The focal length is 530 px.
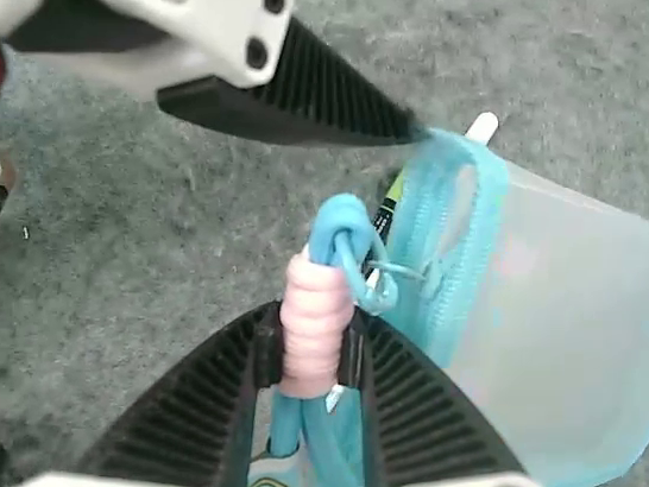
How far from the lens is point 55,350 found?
0.828ft

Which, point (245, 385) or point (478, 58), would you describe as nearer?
point (245, 385)

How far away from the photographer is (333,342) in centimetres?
12.6

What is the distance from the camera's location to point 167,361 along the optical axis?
0.256 meters

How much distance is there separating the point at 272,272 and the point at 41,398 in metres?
0.118

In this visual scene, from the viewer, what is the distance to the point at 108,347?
0.835ft

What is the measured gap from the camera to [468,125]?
0.932 ft

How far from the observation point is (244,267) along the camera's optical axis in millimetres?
261

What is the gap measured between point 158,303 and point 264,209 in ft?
0.218

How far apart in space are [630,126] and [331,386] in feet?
0.863

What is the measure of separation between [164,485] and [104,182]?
205 millimetres

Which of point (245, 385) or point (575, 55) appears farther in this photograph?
point (575, 55)

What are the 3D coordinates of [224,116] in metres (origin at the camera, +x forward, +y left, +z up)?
(0.111, 0.021, 0.026)

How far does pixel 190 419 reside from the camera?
93mm

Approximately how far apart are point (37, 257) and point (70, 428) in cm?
7.9

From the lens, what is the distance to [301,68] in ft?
0.383

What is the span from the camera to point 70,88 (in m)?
0.257

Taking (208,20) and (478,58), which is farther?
(478,58)

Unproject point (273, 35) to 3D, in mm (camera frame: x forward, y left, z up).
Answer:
(98, 9, 38)

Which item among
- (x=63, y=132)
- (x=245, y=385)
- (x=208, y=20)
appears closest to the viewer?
(x=208, y=20)

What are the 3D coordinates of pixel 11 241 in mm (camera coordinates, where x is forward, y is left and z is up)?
(252, 143, 1)

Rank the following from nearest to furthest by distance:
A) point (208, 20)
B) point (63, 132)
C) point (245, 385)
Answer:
1. point (208, 20)
2. point (245, 385)
3. point (63, 132)

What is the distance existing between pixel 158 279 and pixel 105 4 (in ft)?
0.635
